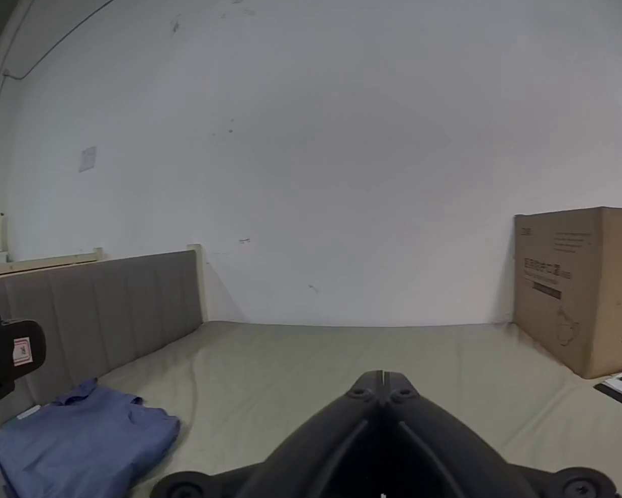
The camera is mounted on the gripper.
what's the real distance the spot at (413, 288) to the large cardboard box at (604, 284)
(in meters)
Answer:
~0.785 meters
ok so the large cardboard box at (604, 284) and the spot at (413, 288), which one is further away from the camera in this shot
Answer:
the spot at (413, 288)
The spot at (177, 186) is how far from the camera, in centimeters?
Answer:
~146.4 centimeters
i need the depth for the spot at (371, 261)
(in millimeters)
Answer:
~1227 millimeters
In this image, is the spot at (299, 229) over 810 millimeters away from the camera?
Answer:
yep
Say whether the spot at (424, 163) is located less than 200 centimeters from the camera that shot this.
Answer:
yep
